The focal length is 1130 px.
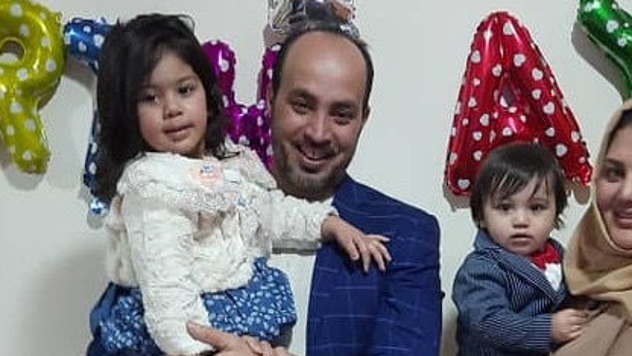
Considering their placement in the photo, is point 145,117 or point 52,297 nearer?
point 145,117

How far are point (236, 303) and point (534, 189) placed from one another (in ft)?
1.83

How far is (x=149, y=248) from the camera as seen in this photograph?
1671 mm

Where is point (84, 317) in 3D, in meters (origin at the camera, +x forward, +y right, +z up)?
(2.42, -0.49, -0.29)

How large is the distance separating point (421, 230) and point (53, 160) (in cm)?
88

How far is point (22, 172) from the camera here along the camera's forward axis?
7.84 feet

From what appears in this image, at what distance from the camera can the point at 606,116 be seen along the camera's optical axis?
242 centimetres

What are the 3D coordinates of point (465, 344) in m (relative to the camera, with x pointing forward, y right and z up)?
(1.99, 0.27, -0.30)

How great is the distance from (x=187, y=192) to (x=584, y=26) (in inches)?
41.3

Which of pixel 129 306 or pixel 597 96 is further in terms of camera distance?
pixel 597 96

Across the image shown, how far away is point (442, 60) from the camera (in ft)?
7.98

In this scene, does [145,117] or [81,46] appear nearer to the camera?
[145,117]

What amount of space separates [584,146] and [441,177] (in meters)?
0.31

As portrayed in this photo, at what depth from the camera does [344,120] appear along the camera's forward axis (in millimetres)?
1977

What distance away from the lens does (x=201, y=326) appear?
169 centimetres

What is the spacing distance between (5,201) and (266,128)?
580mm

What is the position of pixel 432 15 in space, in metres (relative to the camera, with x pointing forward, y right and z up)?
(2.44, 0.25, 0.35)

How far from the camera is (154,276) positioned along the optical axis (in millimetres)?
1671

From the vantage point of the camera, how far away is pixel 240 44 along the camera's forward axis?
244cm

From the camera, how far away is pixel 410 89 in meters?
2.43

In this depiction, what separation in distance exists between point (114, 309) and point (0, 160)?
70 centimetres
